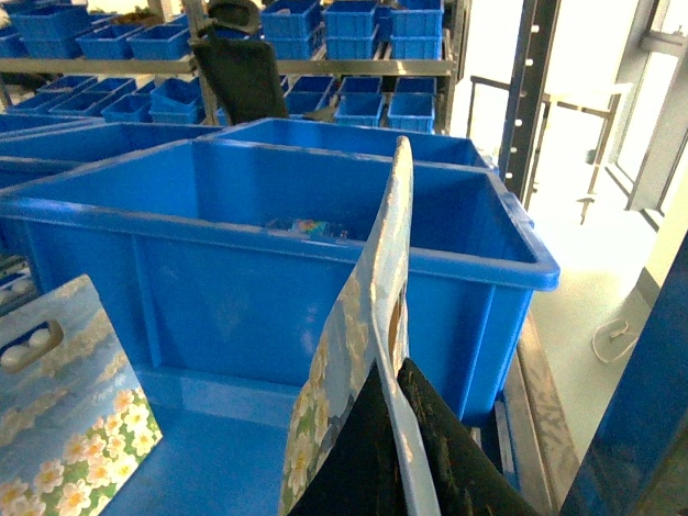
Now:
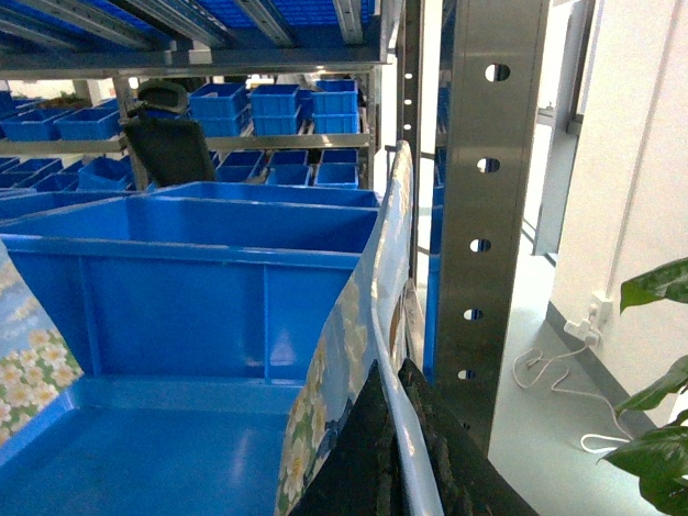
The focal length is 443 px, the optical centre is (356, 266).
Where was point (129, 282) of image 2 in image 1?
[190, 271]
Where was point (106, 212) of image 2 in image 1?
[169, 160]
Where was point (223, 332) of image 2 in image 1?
[299, 337]
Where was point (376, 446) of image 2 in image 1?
on the gripper
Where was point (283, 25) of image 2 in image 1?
out of view
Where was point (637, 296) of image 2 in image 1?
out of view
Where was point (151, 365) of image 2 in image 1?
[214, 362]
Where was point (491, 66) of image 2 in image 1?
out of view
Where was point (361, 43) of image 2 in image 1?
out of view
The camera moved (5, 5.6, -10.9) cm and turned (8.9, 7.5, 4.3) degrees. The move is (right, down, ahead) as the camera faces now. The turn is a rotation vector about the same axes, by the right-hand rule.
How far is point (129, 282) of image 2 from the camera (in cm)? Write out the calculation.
Same point in image 1: (190, 271)
Lens distortion: small
With the camera's turn undone = (190, 271) rotated by (-8.9, -7.5, -4.3) degrees = (120, 359)
Disparity in y = 359 - 282 = 77 px
Pixels from centre = 359 - 266 = 93 px
Depth = (focal length × move down - pixels from centre × move ahead) / disparity = (443 × 5.6 - 93 × (-10.9)) / 77 = (2480.8 - (-1013.7)) / 77 = 3494.5 / 77 = 45.4 cm
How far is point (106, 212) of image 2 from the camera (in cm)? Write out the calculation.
Same point in image 1: (169, 160)
Lens distortion: small
With the camera's turn undone = (169, 160) rotated by (-8.9, -7.5, -4.3) degrees = (96, 243)
Disparity in y = 243 - 212 = 31 px
Pixels from centre = 243 - 266 = -23 px
Depth = (focal length × move down - pixels from centre × move ahead) / disparity = (443 × 5.6 - (-23) × (-10.9)) / 31 = (2480.8 - 250.7) / 31 = 2230.1 / 31 = 71.9 cm
